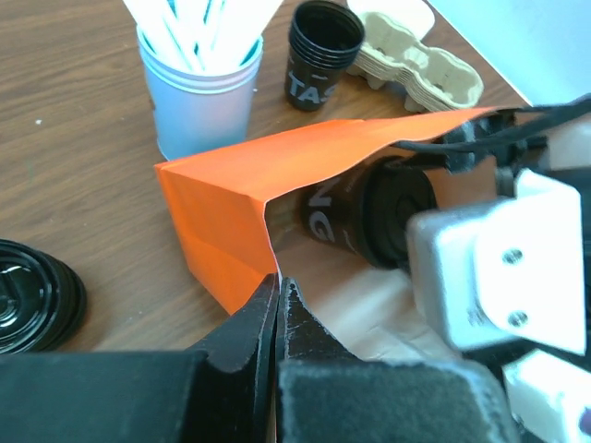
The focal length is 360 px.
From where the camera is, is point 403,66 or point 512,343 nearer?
point 512,343

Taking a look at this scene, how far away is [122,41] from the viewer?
48.7cm

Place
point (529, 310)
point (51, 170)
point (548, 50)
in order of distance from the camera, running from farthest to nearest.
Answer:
1. point (548, 50)
2. point (51, 170)
3. point (529, 310)

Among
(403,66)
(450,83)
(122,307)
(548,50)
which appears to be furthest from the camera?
(548,50)

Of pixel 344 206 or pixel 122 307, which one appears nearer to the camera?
pixel 344 206

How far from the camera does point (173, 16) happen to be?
32.6cm

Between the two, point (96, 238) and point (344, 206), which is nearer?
point (344, 206)

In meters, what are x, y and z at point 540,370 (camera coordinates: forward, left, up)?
(0.106, -0.072, -0.044)

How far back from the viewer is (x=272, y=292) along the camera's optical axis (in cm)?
12.2

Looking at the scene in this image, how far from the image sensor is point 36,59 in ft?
1.453

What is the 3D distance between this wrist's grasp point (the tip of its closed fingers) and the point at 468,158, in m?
0.097

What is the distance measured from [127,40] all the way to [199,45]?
21.4 centimetres

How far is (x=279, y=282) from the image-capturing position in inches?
5.32

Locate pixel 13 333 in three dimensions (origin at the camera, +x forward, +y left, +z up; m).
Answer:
(0.260, 0.210, -0.080)

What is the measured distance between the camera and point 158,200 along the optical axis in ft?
1.332

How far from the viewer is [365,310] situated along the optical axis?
410 millimetres

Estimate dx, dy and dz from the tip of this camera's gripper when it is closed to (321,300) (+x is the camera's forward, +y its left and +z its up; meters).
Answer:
(0.255, -0.031, -0.061)

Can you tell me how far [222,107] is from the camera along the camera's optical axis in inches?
13.36

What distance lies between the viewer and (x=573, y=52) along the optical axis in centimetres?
61.5

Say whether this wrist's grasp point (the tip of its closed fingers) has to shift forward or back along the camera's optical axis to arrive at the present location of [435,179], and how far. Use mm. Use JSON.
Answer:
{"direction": "forward", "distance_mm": 133}

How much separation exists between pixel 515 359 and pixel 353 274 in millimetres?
314

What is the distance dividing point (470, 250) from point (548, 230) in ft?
0.073

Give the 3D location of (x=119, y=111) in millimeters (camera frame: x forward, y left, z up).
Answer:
(441, 225, 140)

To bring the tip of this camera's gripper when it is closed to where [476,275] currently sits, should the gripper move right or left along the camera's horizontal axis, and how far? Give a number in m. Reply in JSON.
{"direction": "right", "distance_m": 0.060}

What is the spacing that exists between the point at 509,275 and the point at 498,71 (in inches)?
28.28

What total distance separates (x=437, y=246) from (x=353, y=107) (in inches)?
18.44

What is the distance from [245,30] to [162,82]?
90 mm
